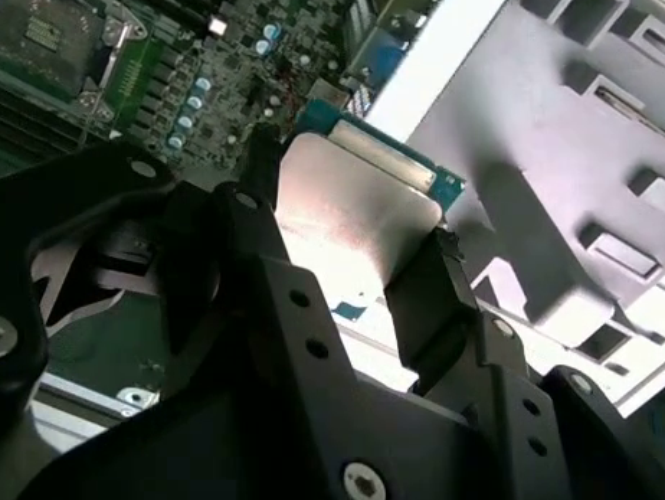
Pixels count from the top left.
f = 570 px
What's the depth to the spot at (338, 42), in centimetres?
roughly 31.8 cm
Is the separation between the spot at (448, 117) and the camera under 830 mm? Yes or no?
yes
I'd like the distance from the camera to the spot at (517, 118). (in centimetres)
roughly 35.9 cm
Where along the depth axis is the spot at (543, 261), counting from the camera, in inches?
roughly 11.4 in
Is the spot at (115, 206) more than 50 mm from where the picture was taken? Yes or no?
yes
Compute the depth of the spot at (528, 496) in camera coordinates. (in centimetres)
roughly 7.4 cm
